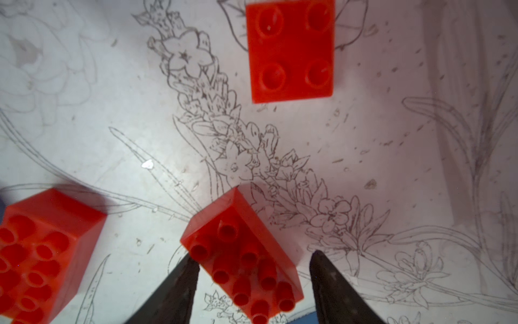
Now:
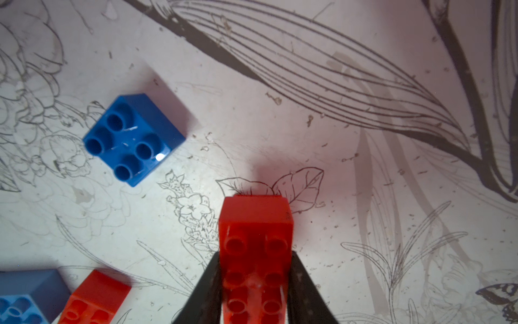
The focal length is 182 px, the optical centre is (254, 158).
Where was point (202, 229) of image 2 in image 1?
[203, 96]
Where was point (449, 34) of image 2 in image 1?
out of view
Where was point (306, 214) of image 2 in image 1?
[351, 50]
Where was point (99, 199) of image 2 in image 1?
[49, 56]
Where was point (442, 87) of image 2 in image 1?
out of view
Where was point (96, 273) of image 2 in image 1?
[55, 192]
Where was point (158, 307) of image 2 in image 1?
[147, 247]
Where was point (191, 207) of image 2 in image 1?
[184, 56]
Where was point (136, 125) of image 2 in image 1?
out of view
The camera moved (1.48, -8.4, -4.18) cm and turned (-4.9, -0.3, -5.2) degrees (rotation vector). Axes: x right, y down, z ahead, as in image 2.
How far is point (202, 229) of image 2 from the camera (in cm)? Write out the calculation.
In image 1: (203, 96)
Lens distortion: small
Without the rotation = (203, 96) rotated by (4.9, 0.3, 5.2) degrees = (209, 74)
Shift in y = 74 - 229 = -155 px
Pixels from centre = 74 - 158 = -84 px
Depth = (focal length * move down - pixels from centre * move ahead) / shift = (182 * (-8.4) - (-84) * (-4.18)) / (-155) = (-1528.8 - 351.12) / (-155) = -1879.92 / (-155) = 12.1 cm
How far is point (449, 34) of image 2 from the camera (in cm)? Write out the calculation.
In image 1: out of view, so can't triangulate
Estimated depth: about 8.7 cm
